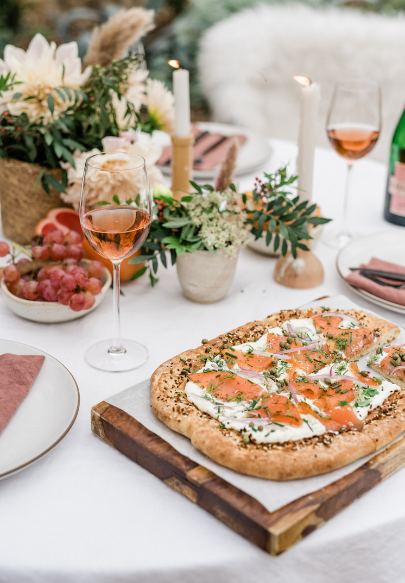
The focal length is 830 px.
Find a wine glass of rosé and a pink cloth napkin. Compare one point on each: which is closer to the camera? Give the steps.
Wine glass of rosé: at (116, 237), depth ~ 88.4 cm
Pink cloth napkin: at (202, 148), depth ~ 146.3 cm
Comparison: 88.4 < 146.3
Answer: wine glass of rosé
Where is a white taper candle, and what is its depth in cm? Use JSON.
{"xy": [307, 138], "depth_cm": 106.6}
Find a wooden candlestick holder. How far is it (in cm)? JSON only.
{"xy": [182, 165], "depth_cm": 116.3}
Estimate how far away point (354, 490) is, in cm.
78.3
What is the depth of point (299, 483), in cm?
77.1
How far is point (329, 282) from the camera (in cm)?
112.9
